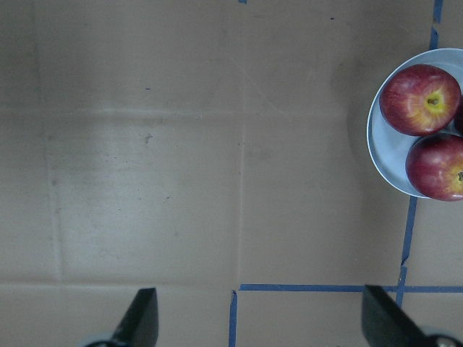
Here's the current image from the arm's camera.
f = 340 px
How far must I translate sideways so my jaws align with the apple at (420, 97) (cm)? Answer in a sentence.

Centering the tool tip on the apple at (420, 97) calls for a sideways translation of 18.4 centimeters right.

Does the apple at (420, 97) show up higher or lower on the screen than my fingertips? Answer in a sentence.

In the picture, the apple at (420, 97) appears higher than the fingertips.

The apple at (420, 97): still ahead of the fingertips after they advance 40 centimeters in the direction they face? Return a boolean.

False

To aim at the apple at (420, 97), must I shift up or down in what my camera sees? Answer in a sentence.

To point right at the apple at (420, 97), the image-frame shift for the gripper is up.

